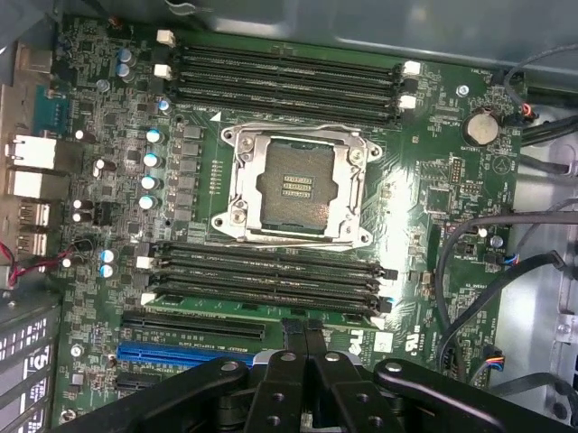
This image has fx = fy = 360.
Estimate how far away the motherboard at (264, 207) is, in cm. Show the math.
True span: about 29.2 cm
Edges: (64, 220), (513, 192)
Apparent span = sqrt((513 - 64)^2 + (220 - 192)^2) = 450 px
Distance = focal length * true span / apparent span = 360 * 29.2 / 450 = 23.4 cm
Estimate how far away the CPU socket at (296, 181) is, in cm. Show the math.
True span: about 7.5 cm
Edges: (294, 246), (299, 128)
Apparent span = sqrt((299 - 294)^2 + (246 - 128)^2) = 118 px
Distance = focal length * true span / apparent span = 360 * 7.5 / 118 = 22.9 cm
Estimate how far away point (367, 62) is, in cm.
22.4
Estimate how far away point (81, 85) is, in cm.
22.4
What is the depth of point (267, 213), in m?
0.225
